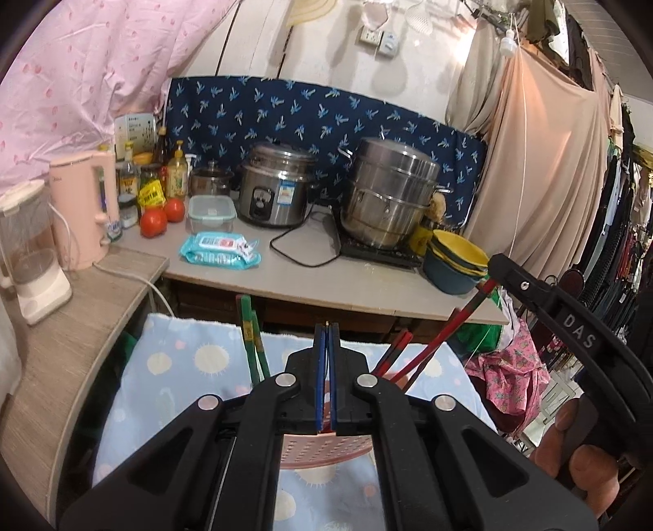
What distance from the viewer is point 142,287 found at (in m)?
0.393

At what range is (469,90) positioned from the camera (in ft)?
2.683

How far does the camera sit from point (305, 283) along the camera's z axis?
603mm

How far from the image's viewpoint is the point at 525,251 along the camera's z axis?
100.8cm

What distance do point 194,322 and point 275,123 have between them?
80.1 cm

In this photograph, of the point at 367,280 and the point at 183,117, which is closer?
the point at 367,280

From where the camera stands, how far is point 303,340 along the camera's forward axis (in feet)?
1.565

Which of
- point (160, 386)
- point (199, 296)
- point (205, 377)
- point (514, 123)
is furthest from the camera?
point (514, 123)

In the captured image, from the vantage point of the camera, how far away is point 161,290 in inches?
23.91

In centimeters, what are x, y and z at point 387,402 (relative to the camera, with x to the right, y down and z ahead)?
(1.8, 4.1, 6.6)

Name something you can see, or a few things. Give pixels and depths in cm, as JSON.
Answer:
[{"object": "holder", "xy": [326, 449], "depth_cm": 22.9}]

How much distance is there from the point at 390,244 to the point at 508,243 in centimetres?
76.5

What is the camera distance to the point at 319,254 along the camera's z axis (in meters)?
0.745

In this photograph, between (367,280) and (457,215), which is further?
(457,215)

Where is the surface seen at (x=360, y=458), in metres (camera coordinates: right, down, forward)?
(0.049, 0.287, 0.289)

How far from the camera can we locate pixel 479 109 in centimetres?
82.7

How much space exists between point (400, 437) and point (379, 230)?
2.329 ft

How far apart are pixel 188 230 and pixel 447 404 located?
76.6cm
